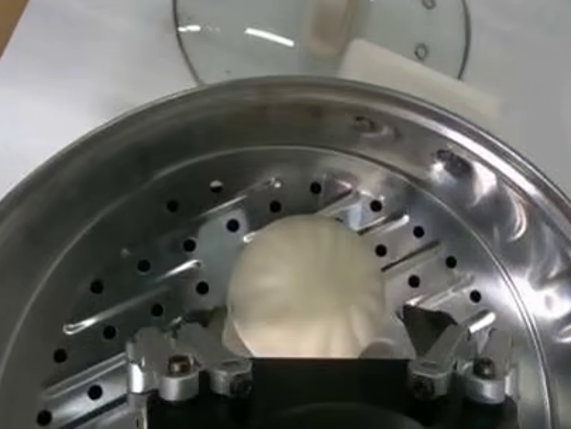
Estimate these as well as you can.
[INFO] Distance (the steamer at (516, 249), the point at (433, 16)) (mm): 317
[INFO] front-most of the steamer at (516, 249), the point at (487, 82): steamer at (516, 249)
[INFO] the point at (59, 133) observed depth (mm): 390
[INFO] nearer the camera, the point at (155, 261) or the point at (506, 48): point at (155, 261)
[INFO] lens-to-point at (433, 16) distance (mm): 449
[INFO] the point at (296, 346) camera range (mm): 219
[INFO] depth of the point at (278, 44) (mm): 424
[INFO] Distance (the point at (155, 261), the point at (278, 44)) (mm): 267
